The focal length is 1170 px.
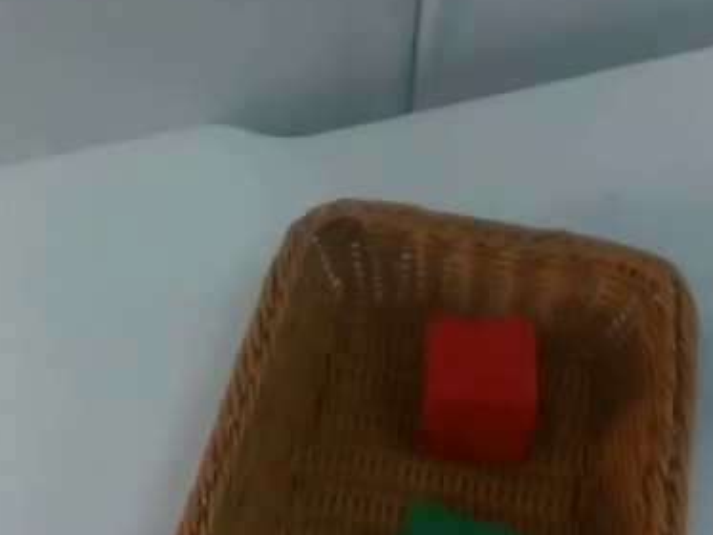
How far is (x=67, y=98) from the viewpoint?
2.172 feet

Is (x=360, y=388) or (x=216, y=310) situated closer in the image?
(x=360, y=388)

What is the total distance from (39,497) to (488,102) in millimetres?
368

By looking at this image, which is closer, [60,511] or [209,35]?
[60,511]

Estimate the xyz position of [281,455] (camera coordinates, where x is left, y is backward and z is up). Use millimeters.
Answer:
(34, -528, -86)

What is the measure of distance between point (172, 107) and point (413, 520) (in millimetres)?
328

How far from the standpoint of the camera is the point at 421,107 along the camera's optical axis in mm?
766

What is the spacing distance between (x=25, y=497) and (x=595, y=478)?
0.862 feet

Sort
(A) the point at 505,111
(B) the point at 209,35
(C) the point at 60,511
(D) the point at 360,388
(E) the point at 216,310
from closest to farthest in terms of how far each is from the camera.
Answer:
(C) the point at 60,511 → (D) the point at 360,388 → (E) the point at 216,310 → (B) the point at 209,35 → (A) the point at 505,111

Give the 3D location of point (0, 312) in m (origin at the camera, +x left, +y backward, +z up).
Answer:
(0.187, -0.609, -0.024)

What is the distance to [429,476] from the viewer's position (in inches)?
21.31

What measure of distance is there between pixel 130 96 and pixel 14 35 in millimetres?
79

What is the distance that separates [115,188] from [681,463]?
1.158 ft

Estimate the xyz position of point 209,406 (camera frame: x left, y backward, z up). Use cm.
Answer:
(7.3, -57.4, -6.9)

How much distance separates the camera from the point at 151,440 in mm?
560

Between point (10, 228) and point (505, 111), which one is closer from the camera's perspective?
point (10, 228)

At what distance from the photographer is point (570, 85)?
0.749 metres

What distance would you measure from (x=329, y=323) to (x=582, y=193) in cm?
18.6

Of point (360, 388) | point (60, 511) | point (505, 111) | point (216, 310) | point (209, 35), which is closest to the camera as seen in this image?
point (60, 511)

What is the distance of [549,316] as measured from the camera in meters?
0.586

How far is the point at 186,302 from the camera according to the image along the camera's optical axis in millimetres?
618

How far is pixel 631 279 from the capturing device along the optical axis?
56.3 cm

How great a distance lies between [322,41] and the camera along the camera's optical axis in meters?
0.696
